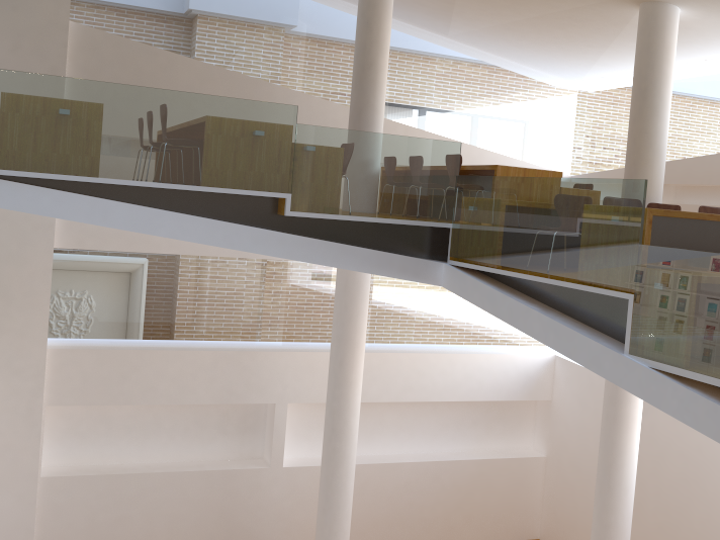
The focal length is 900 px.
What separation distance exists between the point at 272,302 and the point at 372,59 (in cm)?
390

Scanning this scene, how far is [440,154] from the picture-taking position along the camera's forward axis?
27.2 feet

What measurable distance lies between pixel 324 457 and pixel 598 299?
5338 millimetres

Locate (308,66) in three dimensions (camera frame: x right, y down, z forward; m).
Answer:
(-0.72, -2.87, 12.61)

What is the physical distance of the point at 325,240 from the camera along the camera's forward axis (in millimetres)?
8286

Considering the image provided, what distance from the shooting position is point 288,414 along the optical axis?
13.2 m

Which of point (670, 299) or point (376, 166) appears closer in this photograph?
point (670, 299)

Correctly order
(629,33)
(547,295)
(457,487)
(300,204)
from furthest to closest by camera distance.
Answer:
(457,487)
(629,33)
(300,204)
(547,295)

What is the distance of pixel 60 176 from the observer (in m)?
7.21

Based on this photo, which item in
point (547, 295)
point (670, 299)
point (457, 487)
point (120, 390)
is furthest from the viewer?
point (457, 487)

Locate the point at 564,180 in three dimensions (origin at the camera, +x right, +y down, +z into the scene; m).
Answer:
(1.59, -0.69, 6.87)

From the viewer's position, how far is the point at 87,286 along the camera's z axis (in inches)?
469

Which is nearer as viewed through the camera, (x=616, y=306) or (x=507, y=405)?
(x=616, y=306)

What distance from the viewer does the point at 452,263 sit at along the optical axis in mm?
8385

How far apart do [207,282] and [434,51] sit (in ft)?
15.6

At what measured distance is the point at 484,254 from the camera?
7.87 metres

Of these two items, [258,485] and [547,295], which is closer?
[547,295]

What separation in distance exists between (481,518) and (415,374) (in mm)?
2623

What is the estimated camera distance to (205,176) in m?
7.59

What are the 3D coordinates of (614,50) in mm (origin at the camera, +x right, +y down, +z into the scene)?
(3360, -2907, 11600)

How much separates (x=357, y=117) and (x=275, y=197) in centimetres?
304

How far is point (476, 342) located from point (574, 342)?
735 cm

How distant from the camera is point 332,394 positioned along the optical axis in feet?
36.3
